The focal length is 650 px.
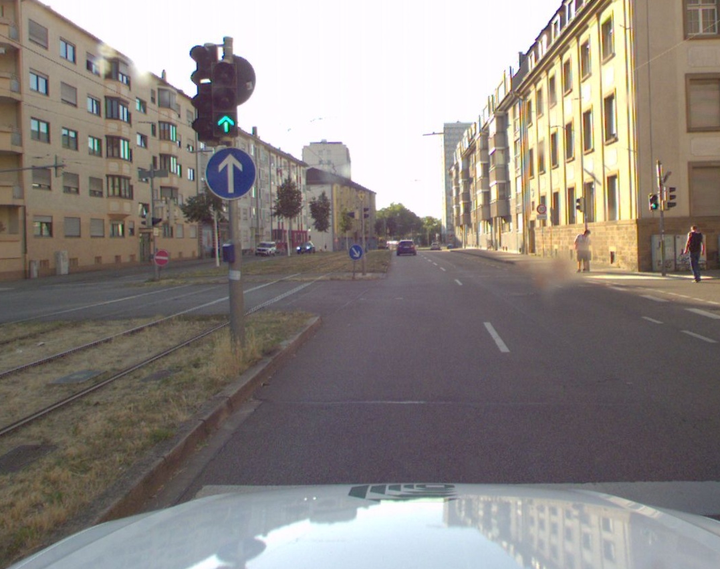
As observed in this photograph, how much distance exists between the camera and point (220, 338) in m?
9.81

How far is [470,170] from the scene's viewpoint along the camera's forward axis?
7689 cm

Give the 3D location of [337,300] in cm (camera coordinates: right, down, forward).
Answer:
(-49, 36, 1587)

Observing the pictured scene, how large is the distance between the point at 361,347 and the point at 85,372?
3.46m

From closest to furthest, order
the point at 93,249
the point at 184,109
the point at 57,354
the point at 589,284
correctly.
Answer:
the point at 57,354, the point at 589,284, the point at 93,249, the point at 184,109

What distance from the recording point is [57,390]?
689 cm

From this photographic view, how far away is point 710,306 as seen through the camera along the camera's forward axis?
12884 millimetres

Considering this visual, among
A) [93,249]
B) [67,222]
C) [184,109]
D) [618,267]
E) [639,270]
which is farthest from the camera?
[184,109]

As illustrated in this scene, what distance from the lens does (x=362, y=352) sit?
8.84 m

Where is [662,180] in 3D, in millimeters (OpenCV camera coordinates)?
(10809, -3645, 22334)

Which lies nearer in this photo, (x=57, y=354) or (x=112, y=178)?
(x=57, y=354)

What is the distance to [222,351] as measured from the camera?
27.7 ft

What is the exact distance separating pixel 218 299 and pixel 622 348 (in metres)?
11.1

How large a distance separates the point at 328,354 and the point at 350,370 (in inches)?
42.3

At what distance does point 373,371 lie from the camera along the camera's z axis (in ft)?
24.7

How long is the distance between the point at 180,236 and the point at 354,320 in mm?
51628

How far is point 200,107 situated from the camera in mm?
7363

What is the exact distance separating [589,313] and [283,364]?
6.98m

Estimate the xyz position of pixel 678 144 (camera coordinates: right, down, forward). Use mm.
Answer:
(12285, -5303, 23935)

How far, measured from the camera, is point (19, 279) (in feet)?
119

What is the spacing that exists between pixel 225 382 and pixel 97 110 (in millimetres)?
44121

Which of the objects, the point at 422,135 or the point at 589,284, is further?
the point at 422,135

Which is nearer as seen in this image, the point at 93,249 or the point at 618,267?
the point at 618,267
